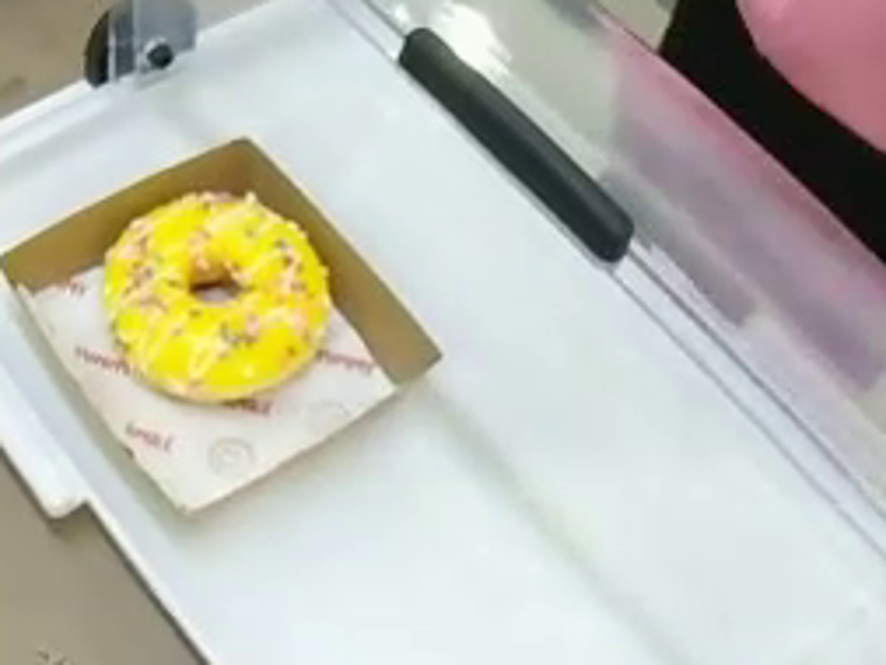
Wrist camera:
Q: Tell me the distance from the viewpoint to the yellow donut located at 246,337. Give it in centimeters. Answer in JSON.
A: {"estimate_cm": 50.0}
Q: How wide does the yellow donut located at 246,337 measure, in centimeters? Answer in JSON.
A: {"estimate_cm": 9.2}
